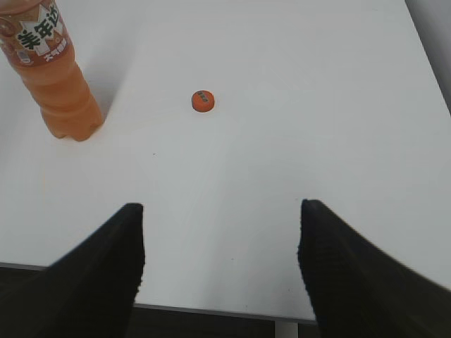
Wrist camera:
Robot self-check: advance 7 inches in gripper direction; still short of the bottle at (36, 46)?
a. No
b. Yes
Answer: b. Yes
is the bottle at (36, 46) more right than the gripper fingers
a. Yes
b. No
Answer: b. No
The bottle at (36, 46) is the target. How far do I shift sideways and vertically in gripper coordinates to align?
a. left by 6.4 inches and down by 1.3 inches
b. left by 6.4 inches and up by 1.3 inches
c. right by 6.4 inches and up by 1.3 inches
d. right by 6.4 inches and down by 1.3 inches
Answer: b. left by 6.4 inches and up by 1.3 inches
